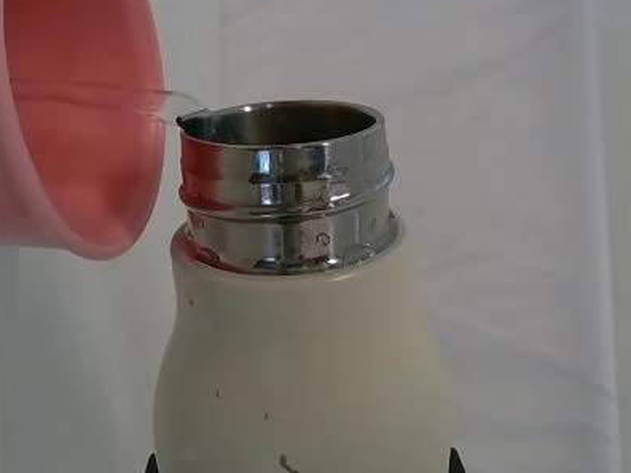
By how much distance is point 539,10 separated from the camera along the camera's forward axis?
505mm

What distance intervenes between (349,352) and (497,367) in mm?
380

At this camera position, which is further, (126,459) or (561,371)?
(561,371)

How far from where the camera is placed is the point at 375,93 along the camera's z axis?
50.5 centimetres

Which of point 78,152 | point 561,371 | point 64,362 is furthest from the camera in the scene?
point 561,371

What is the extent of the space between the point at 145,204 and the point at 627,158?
1.724 feet

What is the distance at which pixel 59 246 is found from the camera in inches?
4.09

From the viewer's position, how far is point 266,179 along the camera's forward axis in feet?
0.36

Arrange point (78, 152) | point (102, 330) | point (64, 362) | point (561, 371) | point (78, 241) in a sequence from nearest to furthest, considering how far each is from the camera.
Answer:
1. point (78, 241)
2. point (78, 152)
3. point (64, 362)
4. point (102, 330)
5. point (561, 371)

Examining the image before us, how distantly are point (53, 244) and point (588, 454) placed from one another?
45.2cm

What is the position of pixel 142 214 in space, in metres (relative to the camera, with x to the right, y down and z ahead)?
(-0.037, -0.005, 0.134)

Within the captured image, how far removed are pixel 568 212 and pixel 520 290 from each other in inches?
2.73

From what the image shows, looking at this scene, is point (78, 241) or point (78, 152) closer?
point (78, 241)

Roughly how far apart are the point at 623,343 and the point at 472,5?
0.30 meters

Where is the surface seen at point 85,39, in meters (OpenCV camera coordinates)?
(-0.052, -0.044, 0.140)

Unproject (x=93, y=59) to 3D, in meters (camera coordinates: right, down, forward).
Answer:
(-0.051, -0.040, 0.142)

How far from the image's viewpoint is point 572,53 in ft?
1.64

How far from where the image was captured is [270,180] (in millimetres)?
110

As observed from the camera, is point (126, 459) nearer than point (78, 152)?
No

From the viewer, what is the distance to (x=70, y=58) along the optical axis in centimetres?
14.2

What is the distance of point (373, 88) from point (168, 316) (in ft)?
0.82

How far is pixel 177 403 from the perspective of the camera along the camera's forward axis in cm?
12.9

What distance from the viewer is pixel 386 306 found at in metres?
0.12
